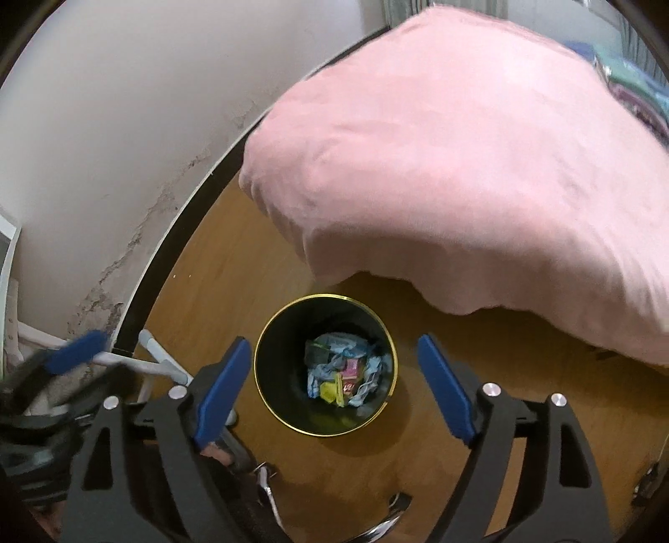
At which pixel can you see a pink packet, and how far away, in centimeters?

column 352, row 370, 54.3cm

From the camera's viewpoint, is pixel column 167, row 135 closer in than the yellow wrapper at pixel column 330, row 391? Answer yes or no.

No

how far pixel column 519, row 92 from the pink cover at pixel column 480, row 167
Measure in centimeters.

That's roughly 39.8cm.

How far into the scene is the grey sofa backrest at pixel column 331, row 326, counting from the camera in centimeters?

I can't tell, because I don't see any grey sofa backrest.

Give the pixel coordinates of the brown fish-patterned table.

I can't see the brown fish-patterned table here.

